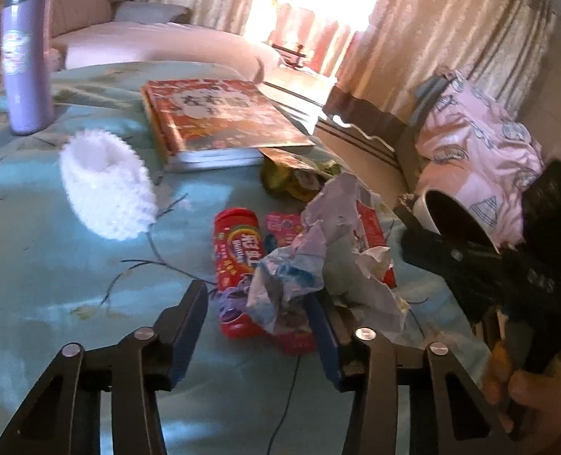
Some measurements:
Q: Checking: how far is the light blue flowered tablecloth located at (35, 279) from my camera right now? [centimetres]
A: 11.2 centimetres
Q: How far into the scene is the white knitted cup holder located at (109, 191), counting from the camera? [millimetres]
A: 131 millimetres
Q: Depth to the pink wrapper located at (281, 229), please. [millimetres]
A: 195 millimetres
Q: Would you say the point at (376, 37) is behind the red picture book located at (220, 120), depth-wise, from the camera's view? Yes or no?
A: yes
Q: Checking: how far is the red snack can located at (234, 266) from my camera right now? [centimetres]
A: 15.7 centimetres
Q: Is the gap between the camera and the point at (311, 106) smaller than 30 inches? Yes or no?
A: no
